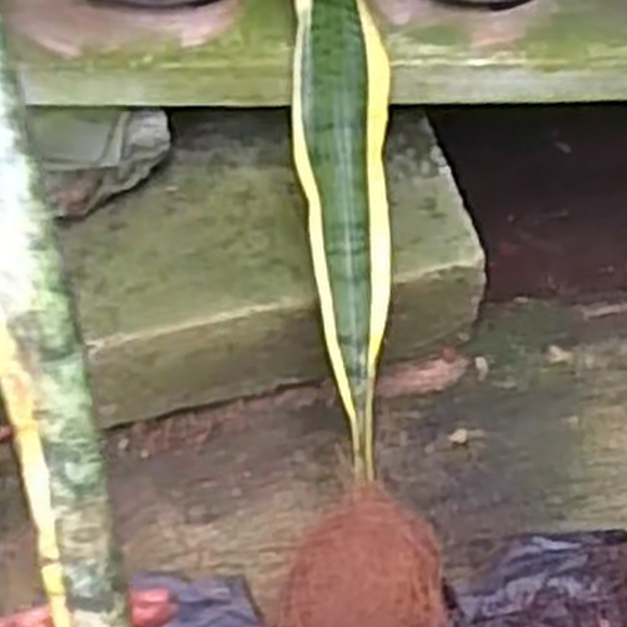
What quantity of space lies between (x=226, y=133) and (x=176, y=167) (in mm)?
45

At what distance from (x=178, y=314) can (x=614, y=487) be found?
0.899 feet

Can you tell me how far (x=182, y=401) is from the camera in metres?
0.706

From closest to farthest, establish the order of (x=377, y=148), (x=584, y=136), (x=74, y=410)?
(x=74, y=410), (x=377, y=148), (x=584, y=136)

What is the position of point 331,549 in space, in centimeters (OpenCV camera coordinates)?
(1.0, 11.7, 57.9)

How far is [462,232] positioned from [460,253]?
0.74 inches

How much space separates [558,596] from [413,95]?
302mm

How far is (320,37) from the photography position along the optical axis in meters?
0.661

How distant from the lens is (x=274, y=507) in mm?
674

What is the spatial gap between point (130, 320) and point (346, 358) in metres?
0.127

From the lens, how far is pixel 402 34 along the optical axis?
0.687m

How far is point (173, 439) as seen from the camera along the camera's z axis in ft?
2.294

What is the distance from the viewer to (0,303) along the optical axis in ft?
0.888

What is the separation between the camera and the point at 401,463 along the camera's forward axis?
0.682 meters

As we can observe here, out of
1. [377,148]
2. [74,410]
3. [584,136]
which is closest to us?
[74,410]

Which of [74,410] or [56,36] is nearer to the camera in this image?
[74,410]

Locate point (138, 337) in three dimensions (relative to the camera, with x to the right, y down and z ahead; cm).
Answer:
(-9.7, 1.3, 65.1)

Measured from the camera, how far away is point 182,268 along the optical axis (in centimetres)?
69.1

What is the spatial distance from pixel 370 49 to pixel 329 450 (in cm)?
24.0

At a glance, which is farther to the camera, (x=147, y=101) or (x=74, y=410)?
(x=147, y=101)

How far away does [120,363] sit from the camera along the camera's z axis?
65.8 cm

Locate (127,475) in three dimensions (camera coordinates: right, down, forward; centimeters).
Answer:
(-10.7, 9.3, 68.3)

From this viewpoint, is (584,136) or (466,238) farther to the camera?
(584,136)
